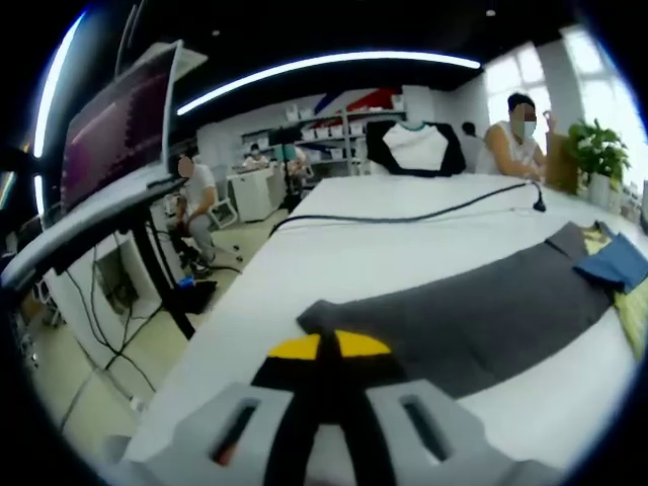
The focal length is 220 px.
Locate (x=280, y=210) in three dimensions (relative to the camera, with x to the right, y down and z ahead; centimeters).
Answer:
(-85.8, -51.9, 360.1)

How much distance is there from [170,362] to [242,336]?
114.4 cm

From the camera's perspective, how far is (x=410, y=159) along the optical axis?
84.7 cm

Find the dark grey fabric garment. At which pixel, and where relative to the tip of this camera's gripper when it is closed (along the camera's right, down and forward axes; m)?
[476, 314], offset (0.105, 0.002, -0.009)

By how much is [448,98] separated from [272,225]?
4.962 meters

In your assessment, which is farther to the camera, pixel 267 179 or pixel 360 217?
pixel 267 179

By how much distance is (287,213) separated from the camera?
3409 millimetres

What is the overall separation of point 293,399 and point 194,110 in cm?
619.6

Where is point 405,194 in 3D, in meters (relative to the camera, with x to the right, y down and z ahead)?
(0.173, -0.103, 0.458)

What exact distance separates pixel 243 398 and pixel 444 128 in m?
1.147

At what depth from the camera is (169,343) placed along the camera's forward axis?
0.860 m

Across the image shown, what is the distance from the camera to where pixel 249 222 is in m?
3.202

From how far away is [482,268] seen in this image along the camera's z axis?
161 millimetres

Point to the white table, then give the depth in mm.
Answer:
(334, 253), 232 mm

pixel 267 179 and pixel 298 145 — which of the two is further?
pixel 298 145

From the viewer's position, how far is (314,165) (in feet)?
15.965

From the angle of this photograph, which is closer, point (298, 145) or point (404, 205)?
point (404, 205)

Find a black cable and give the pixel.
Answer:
(396, 220)

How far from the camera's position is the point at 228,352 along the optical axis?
11.4 cm

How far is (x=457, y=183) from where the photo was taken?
56.8cm
